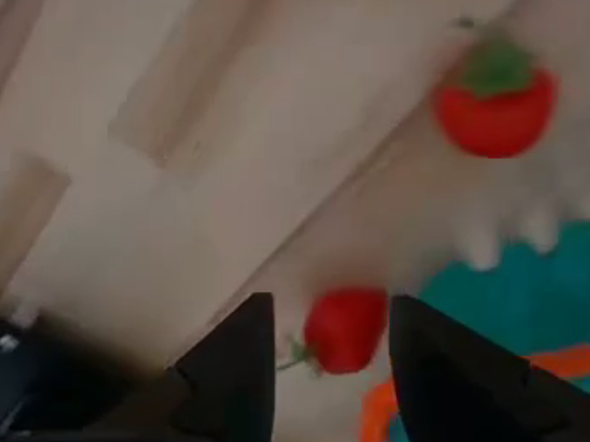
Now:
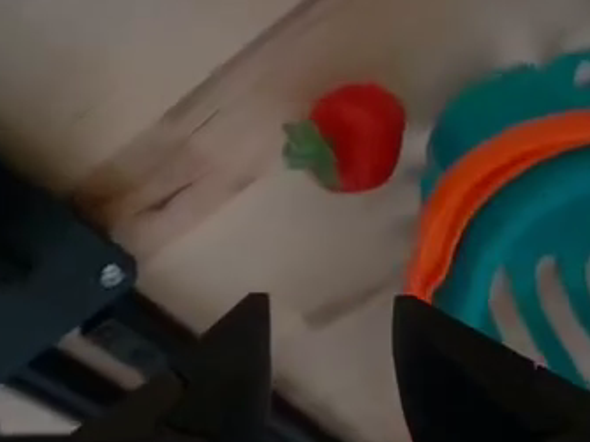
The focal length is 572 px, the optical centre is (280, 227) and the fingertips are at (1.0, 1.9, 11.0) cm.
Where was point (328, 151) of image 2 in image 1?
[317, 348]
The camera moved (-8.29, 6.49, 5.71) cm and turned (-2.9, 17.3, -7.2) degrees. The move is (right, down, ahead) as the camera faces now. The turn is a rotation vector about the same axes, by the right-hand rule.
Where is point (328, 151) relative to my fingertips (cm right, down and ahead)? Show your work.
In image 1: (317, 348)
Lens distortion: small
Corrected for the turn = (317, 348) rotated by (2.9, -17.3, 7.2) degrees = (128, 314)
Disparity in x = 128 - 328 = -200 px
Pixels from centre = 128 - 280 = -152 px
Depth = (focal length * move right - pixels from centre * move ahead) / disparity = (572 * (-8.29) - (-152) * 5.71) / (-200) = (-4741.88 - (-867.92)) / (-200) = -3873.96 / (-200) = 19.4 cm
Right of the camera = (x - centre x) * depth / focal length = (328 - 280) * 19.4 / 572 = 1.6 cm
Down from the camera = (y - centre y) * depth / focal length = (151 - 227) * 19.4 / 572 = -2.6 cm
Offset = (right, down, depth) - fingertips = (1.6, -2.6, 19.4) - (1.0, 1.9, 11.0) = (0.6, -4.5, 8.4) cm
Is that point where the fingertips would close? no
